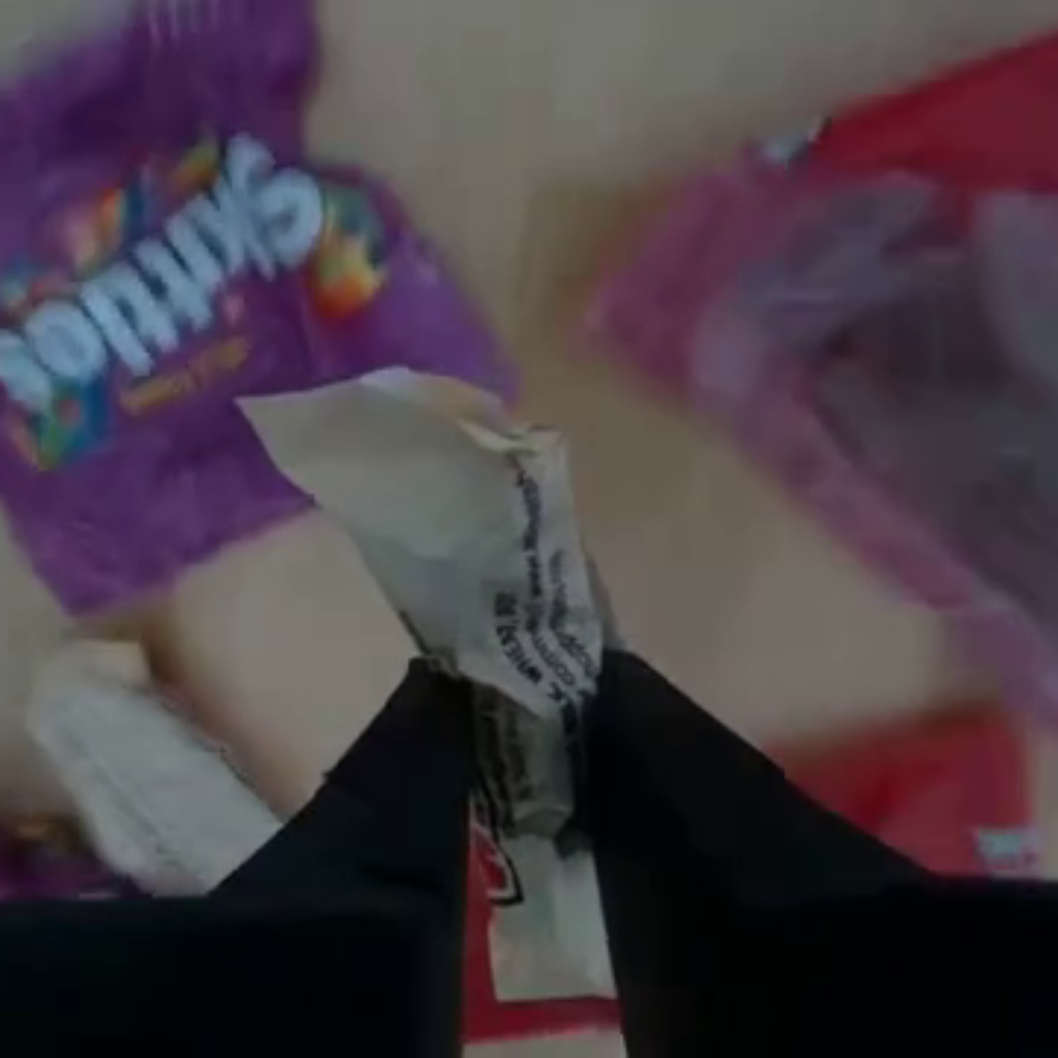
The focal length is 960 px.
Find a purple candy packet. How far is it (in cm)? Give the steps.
Location: (119, 268)
Edges: (30, 66), (286, 515)
Size in pixels = √((286 - 30)² + (515 - 66)²) = 517 px
True size ≈ 7.0 cm
Depth = focal length × true size / size in pixels = 960 × 7.0 / 517 = 13.0 cm
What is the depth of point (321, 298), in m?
0.13
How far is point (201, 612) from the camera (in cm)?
15.4
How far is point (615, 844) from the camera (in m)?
0.09
